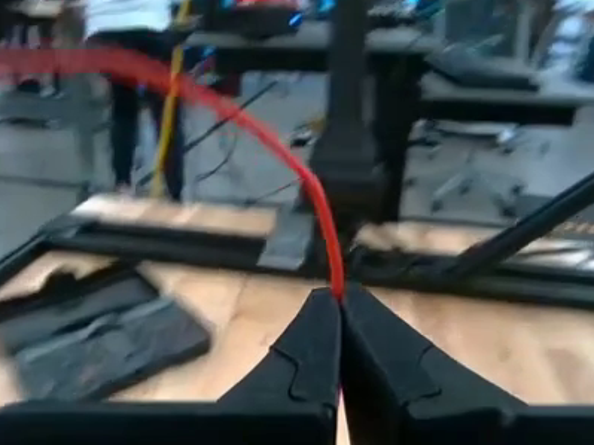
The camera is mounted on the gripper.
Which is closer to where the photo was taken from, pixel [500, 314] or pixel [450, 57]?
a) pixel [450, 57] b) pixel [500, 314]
b
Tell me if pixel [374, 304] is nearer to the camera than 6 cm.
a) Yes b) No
b
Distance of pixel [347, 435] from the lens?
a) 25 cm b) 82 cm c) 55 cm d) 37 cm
d
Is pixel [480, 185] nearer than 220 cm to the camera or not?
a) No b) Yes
a
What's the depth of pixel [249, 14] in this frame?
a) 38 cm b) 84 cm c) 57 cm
b
